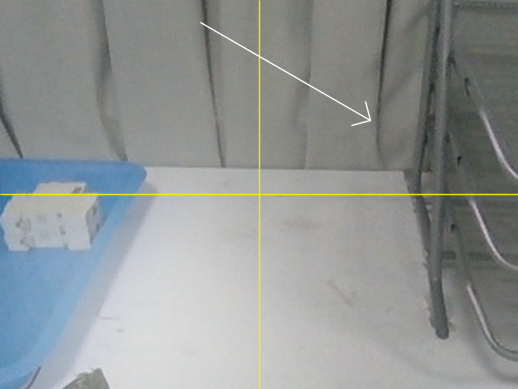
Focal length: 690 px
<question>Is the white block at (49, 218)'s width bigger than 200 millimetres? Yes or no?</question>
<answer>no</answer>
